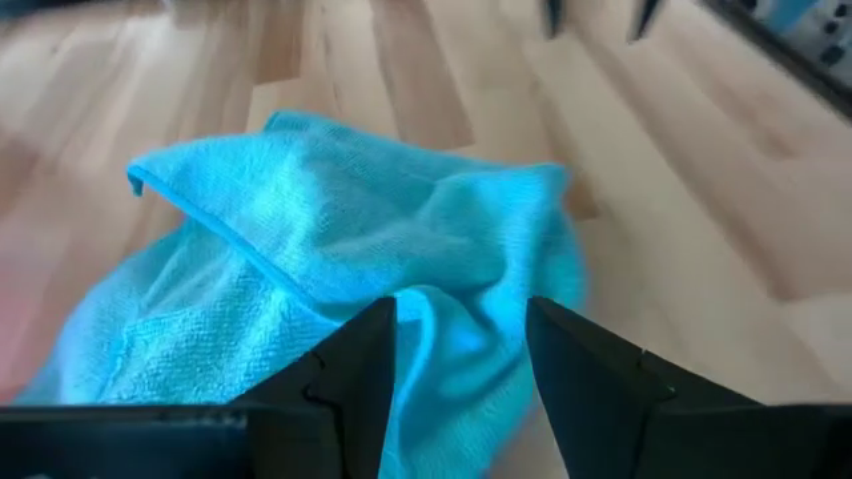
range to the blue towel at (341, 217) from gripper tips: 8cm
